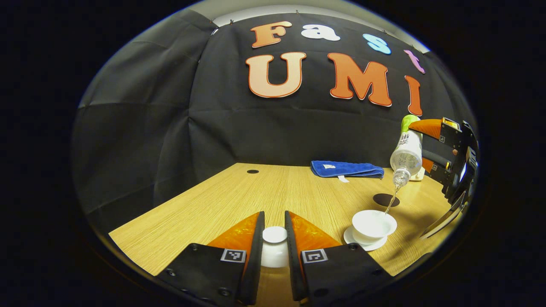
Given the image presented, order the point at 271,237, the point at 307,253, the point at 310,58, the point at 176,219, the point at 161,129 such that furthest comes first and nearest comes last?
the point at 310,58, the point at 161,129, the point at 176,219, the point at 271,237, the point at 307,253

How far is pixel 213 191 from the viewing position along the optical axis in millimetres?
376

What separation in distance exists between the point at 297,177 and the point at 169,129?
606 mm

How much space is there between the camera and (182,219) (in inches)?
8.36

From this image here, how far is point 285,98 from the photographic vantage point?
58.3 centimetres

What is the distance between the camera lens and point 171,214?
0.22 meters

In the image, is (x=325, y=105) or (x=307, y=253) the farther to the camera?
(x=325, y=105)

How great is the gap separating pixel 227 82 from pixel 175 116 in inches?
12.64

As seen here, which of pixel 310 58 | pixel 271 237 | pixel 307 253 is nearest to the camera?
pixel 307 253

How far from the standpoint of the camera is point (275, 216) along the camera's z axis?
0.908ft

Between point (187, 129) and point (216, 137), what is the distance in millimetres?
162

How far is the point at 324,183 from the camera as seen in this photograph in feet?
1.59

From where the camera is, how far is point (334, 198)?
35.6 cm

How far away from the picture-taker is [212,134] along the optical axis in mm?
638

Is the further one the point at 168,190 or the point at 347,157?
the point at 347,157

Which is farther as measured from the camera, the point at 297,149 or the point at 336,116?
the point at 297,149

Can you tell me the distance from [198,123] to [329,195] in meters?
0.67

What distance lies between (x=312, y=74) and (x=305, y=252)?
702 mm

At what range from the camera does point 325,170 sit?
22.57 inches

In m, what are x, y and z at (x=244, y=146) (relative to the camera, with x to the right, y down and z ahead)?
(-0.149, -0.056, 0.690)

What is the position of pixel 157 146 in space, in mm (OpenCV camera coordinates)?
(-464, -47, 401)

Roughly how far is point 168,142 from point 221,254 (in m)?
0.59

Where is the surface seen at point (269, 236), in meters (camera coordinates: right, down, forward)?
(-0.003, 0.078, 0.099)
